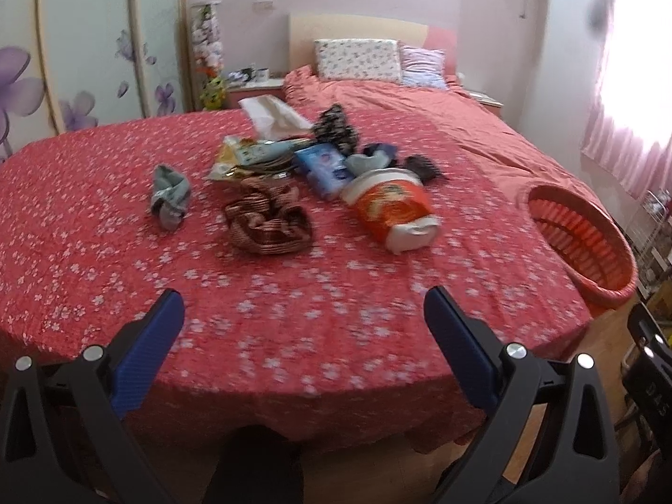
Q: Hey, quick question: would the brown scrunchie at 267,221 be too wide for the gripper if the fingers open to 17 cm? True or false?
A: False
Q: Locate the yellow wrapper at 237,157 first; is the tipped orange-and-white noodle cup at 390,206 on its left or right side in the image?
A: Right
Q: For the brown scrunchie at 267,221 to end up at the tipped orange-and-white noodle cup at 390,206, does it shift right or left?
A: Right
